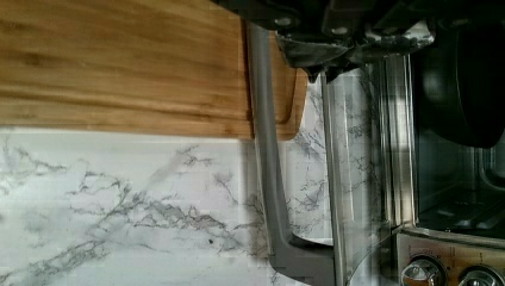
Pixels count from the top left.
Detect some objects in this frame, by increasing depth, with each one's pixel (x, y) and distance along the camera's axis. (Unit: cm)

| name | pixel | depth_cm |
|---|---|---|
| wooden cutting board | [160, 67] | 24.7 |
| black pot | [460, 81] | 35.7 |
| silver toaster oven | [416, 142] | 40.4 |

